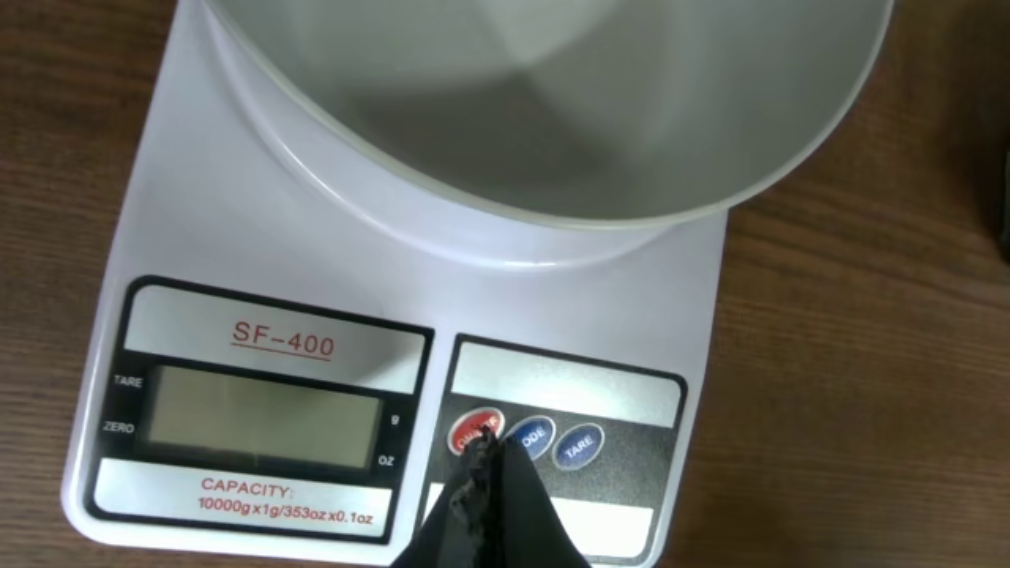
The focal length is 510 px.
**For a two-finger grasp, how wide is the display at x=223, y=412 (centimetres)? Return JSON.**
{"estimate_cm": 1.8}

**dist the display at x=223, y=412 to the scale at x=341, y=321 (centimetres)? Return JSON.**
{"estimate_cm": 3.4}

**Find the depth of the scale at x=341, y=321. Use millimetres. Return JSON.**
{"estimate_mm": 123}

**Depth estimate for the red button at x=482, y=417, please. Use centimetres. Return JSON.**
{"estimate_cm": 13.3}

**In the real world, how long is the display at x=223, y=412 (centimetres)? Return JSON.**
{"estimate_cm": 5.0}

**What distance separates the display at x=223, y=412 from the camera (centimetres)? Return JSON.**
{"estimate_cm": 11.8}

